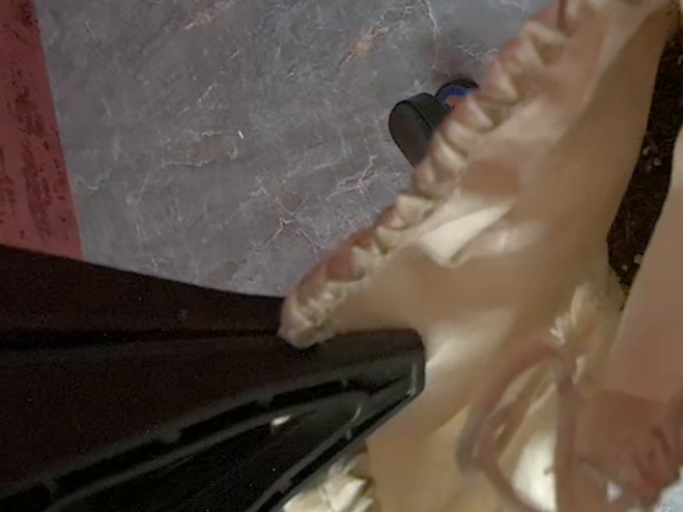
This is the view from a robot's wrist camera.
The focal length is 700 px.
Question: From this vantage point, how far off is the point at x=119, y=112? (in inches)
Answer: 27.6in

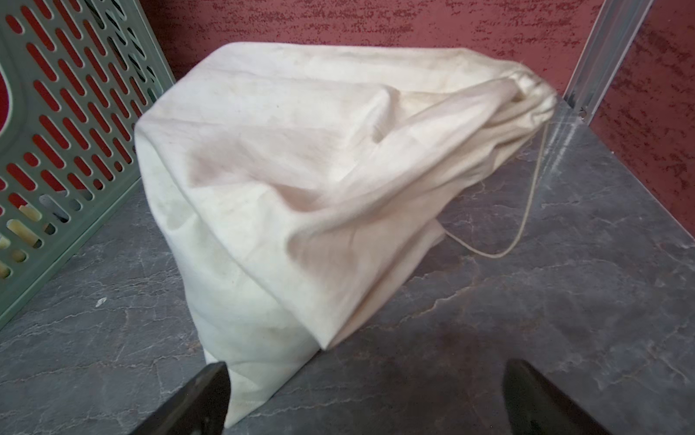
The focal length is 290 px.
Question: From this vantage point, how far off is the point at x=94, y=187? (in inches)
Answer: 10.5in

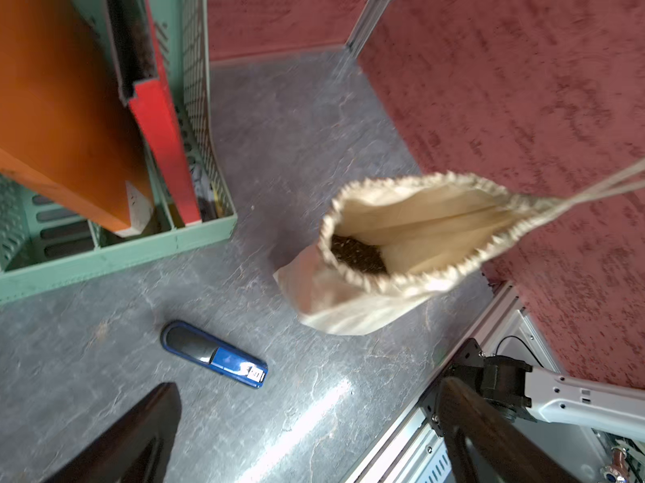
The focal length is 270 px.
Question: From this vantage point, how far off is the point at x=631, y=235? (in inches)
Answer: 20.8in

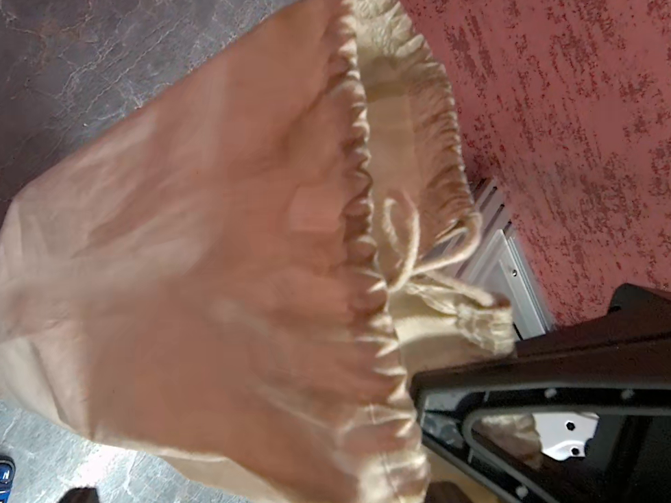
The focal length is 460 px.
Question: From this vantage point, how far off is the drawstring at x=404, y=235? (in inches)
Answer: 4.9in

